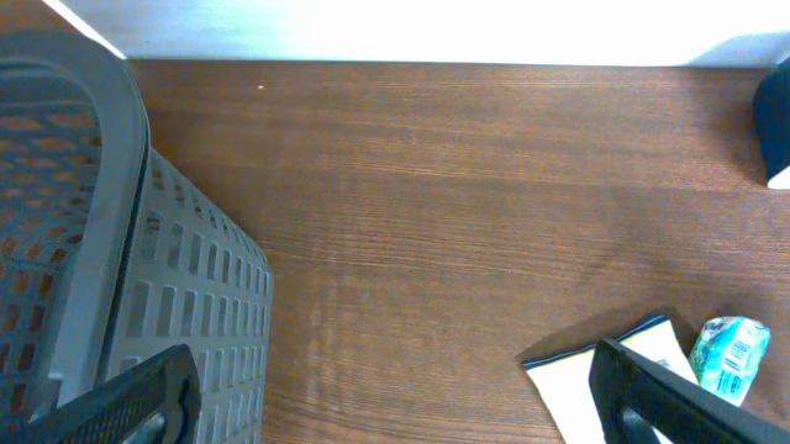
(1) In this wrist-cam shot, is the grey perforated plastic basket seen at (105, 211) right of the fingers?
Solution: no
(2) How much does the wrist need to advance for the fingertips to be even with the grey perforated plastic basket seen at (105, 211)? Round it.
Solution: ~0.08 m
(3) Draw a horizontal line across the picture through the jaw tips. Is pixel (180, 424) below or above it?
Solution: below
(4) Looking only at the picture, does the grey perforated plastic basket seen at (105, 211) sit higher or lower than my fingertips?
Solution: higher
